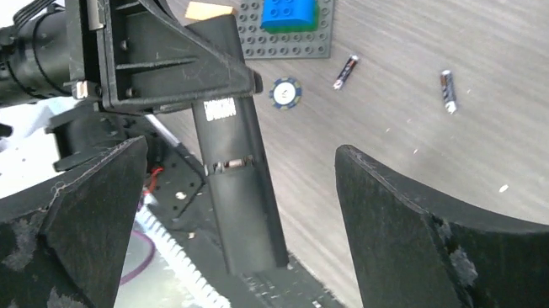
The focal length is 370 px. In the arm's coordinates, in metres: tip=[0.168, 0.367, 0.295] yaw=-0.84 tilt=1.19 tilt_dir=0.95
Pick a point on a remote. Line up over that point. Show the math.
Remote: pixel (241, 192)
Spot straight below the gripper: (368, 183)
Error right in the picture ≈ -0.034 m
Error up in the picture ≈ -0.015 m
Picture right, in the arm's axes = (cos(yaw), sin(yaw)) = (cos(-0.84), sin(-0.84)) = (0.667, -0.745)
Picture up, in the arm's axes = (-sin(yaw), cos(yaw)) = (0.745, 0.667)
Move = error right × picture right + error up × picture up = -0.034 × (0.667, -0.745) + (-0.015) × (0.745, 0.667) = (-0.034, 0.015) m
Target = tip + move = (0.168, 0.367) + (-0.034, 0.015) = (0.134, 0.382) m
Length of the move = √((-0.034)² + 0.015²) = 0.037 m
Lined up already (within 0.02 m)? 0.037 ≥ 0.02, so no
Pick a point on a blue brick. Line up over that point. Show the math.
Blue brick: pixel (289, 10)
Spot straight below the gripper: (368, 183)
Error right in the picture ≈ -0.061 m
Error up in the picture ≈ 0.187 m
Picture right, in the arm's axes = (cos(yaw), sin(yaw)) = (cos(-0.84), sin(-0.84)) = (0.667, -0.745)
Picture up, in the arm's axes = (-sin(yaw), cos(yaw)) = (0.745, 0.667)
Move = error right × picture right + error up × picture up = -0.061 × (0.667, -0.745) + 0.187 × (0.745, 0.667) = (0.099, 0.170) m
Target = tip + move = (0.168, 0.367) + (0.099, 0.170) = (0.267, 0.537) m
Length of the move = √(0.099² + 0.170²) = 0.197 m
Lined up already (within 0.02 m)? 0.197 ≥ 0.02, so no
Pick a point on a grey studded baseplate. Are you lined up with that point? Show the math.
Grey studded baseplate: pixel (304, 41)
Spot straight below the gripper: (368, 183)
Error right in the picture ≈ -0.059 m
Error up in the picture ≈ 0.167 m
Picture right, in the arm's axes = (cos(yaw), sin(yaw)) = (cos(-0.84), sin(-0.84)) = (0.667, -0.745)
Picture up, in the arm's axes = (-sin(yaw), cos(yaw)) = (0.745, 0.667)
Move = error right × picture right + error up × picture up = -0.059 × (0.667, -0.745) + 0.167 × (0.745, 0.667) = (0.085, 0.155) m
Target = tip + move = (0.168, 0.367) + (0.085, 0.155) = (0.253, 0.522) m
Length of the move = √(0.085² + 0.155²) = 0.177 m
Lined up (within 0.02 m)? 0.177 ≥ 0.02, so no
